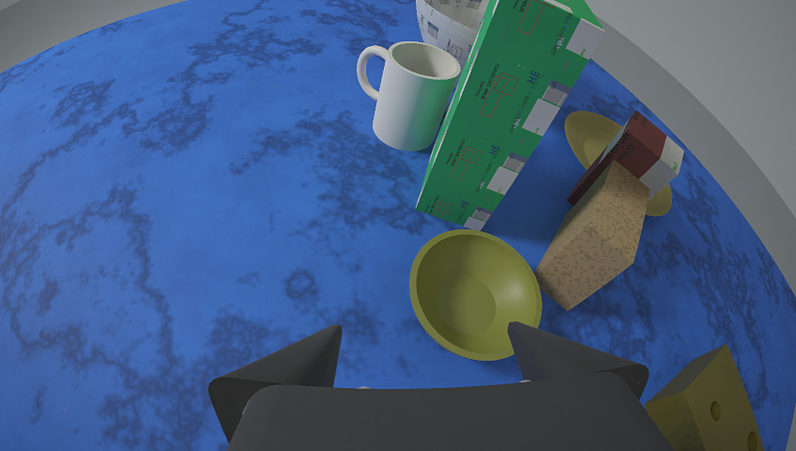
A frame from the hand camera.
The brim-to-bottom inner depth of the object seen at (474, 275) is 3 centimetres.
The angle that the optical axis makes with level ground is 53°.
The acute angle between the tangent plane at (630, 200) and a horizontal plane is 0°.
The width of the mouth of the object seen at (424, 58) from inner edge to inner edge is 6 centimetres.
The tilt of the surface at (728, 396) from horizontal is 0°.
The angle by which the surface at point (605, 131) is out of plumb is 67°.
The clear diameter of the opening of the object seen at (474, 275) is 10 centimetres.
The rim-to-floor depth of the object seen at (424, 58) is 9 centimetres.
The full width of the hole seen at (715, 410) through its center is 2 centimetres.
